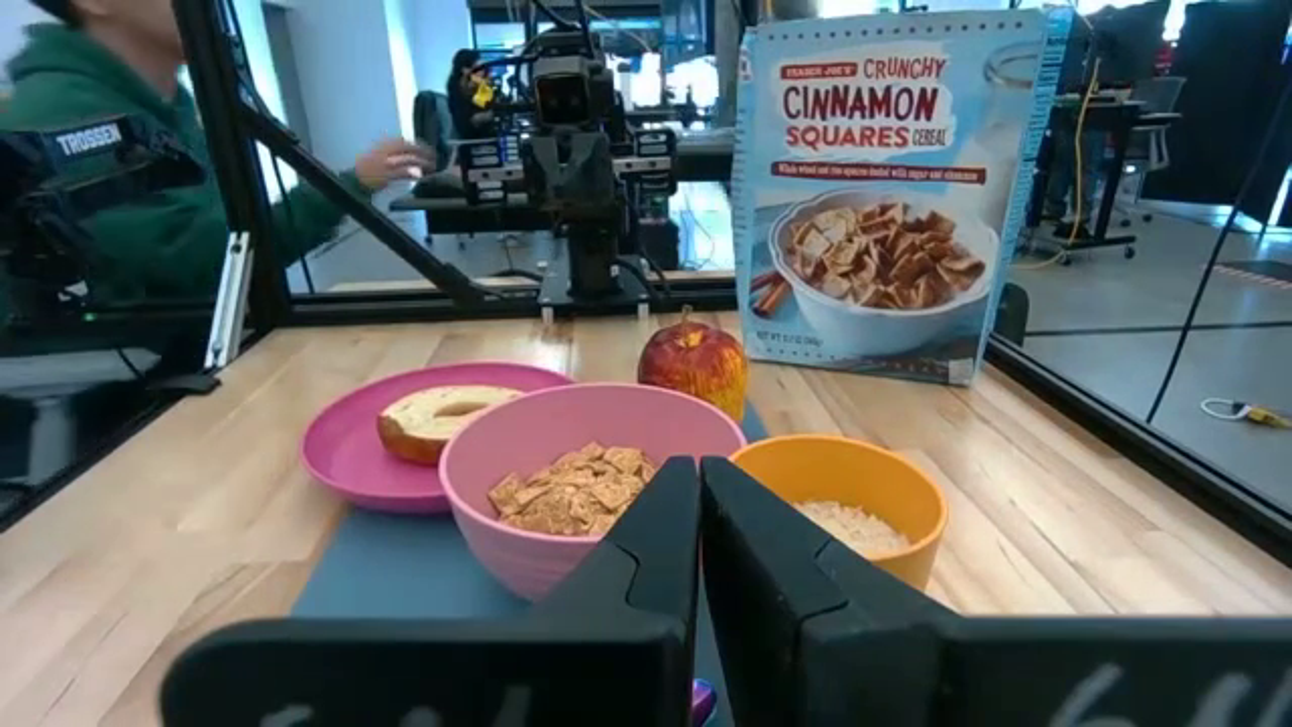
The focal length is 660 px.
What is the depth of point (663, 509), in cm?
8.3
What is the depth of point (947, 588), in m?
0.333
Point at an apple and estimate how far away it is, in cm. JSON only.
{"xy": [693, 362], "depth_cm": 42.0}
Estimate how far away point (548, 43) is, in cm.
57.0
